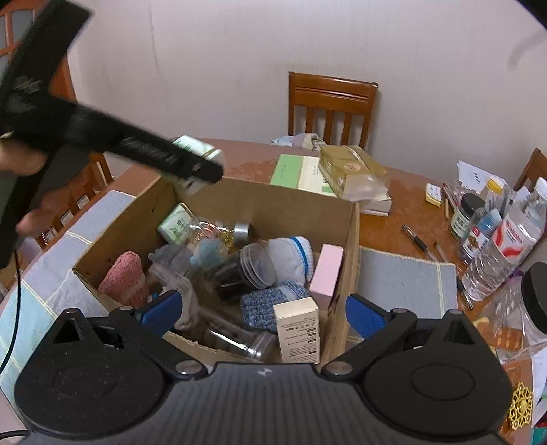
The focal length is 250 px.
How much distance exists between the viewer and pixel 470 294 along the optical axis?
303 mm

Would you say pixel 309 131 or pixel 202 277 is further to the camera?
pixel 309 131

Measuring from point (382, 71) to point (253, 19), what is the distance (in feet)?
1.988

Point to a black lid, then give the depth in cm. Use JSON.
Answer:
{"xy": [244, 270], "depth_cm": 28.1}

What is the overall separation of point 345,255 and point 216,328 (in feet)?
0.599

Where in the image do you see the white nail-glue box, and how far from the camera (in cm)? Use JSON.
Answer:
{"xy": [296, 334], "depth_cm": 24.2}

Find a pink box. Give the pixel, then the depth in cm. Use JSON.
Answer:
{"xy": [327, 274], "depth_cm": 30.9}

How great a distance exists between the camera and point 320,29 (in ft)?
2.578

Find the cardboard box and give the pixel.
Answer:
(350, 240)

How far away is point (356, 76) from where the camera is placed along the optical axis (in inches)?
34.76

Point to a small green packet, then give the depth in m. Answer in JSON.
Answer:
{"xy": [176, 228], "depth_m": 0.382}

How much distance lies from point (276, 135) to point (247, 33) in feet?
1.773

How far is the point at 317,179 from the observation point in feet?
1.622

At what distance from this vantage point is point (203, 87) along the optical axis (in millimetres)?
1137

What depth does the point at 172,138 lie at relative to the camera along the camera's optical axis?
4.657ft

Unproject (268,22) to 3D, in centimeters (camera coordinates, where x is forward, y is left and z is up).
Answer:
(82.5, -1.6, 92.2)

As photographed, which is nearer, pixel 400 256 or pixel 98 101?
pixel 400 256

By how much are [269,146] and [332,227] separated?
398 millimetres

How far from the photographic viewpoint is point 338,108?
95.9cm

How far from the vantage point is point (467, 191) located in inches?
19.59

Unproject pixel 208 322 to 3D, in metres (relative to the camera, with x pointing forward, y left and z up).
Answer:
(0.270, 0.063, -0.099)

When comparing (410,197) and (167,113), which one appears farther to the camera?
(167,113)
